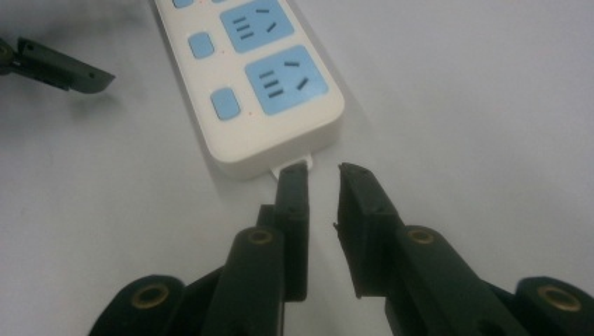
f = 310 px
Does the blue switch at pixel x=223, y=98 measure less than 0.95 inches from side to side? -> Yep
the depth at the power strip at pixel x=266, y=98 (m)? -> 0.153 metres
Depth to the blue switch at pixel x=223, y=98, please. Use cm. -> 15.4 centimetres
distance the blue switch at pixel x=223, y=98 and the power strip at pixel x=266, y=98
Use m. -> 0.022 metres
